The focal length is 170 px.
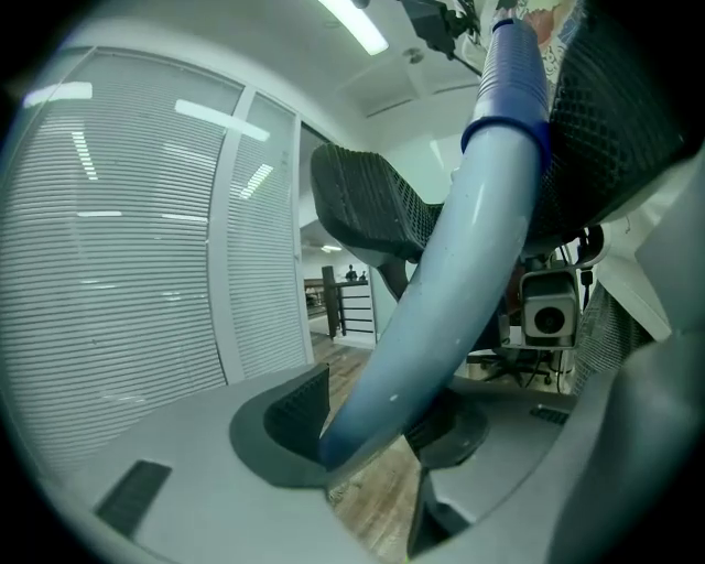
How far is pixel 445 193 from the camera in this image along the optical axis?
1361 mm

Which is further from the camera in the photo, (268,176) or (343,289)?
(343,289)

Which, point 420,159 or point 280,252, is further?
point 420,159

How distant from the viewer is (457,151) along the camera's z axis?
126.1 centimetres

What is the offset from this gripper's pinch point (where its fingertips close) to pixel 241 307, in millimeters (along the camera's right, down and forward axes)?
(-584, 78, 623)

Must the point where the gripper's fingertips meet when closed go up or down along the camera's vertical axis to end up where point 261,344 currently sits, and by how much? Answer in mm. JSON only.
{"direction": "down", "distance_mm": 283}

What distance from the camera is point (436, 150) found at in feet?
4.41

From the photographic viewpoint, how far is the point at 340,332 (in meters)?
2.85

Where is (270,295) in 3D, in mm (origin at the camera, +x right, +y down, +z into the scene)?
(-485, 79, 873)

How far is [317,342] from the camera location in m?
2.96

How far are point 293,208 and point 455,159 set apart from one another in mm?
1599

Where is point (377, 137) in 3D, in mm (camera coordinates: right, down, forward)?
(260, -1831, 1699)

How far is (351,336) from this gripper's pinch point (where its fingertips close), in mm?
2788

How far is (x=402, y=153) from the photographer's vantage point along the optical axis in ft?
5.05

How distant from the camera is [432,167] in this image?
1389 mm

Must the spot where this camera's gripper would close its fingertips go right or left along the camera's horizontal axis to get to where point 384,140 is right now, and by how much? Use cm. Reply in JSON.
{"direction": "right", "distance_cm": 33.5}

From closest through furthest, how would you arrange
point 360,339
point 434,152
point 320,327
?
point 434,152 < point 360,339 < point 320,327

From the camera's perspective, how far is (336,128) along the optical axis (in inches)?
56.22

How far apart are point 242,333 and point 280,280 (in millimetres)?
362

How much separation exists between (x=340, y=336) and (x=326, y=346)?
300 millimetres

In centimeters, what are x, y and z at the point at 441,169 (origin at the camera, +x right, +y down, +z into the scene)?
(83.3, -111.5, 135.2)

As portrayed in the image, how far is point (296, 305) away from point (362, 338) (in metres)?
1.80

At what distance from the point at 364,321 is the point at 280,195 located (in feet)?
7.03

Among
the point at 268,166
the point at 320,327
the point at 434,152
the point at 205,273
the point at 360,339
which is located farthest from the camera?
the point at 320,327

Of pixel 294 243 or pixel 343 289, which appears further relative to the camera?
pixel 343 289

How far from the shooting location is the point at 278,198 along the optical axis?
0.94 metres

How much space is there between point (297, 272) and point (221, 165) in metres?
0.77
